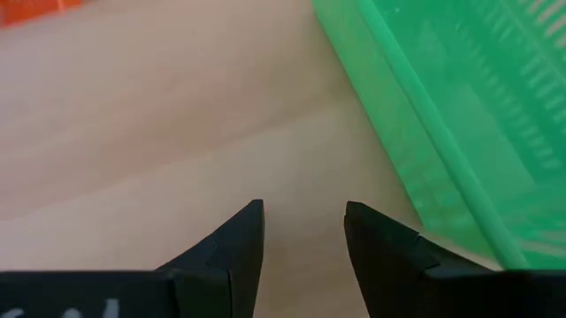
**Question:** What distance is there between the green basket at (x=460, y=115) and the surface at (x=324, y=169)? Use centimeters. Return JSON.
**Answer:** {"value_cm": 7.0}

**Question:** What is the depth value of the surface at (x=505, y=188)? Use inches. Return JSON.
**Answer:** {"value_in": 4.9}

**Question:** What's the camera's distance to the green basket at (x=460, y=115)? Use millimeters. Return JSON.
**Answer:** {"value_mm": 134}

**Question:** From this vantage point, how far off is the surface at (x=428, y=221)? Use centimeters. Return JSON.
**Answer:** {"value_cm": 11.9}

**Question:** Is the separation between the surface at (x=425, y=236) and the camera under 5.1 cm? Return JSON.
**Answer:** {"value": false}

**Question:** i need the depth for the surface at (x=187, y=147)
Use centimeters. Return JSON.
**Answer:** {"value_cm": 13.5}

